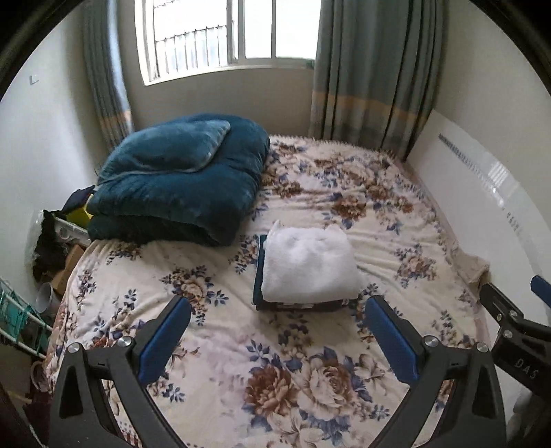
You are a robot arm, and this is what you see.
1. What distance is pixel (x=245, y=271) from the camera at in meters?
0.821
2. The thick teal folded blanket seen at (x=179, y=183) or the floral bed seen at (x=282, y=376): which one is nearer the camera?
floral bed
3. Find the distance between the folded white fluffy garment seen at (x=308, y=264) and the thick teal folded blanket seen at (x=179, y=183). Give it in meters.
0.618
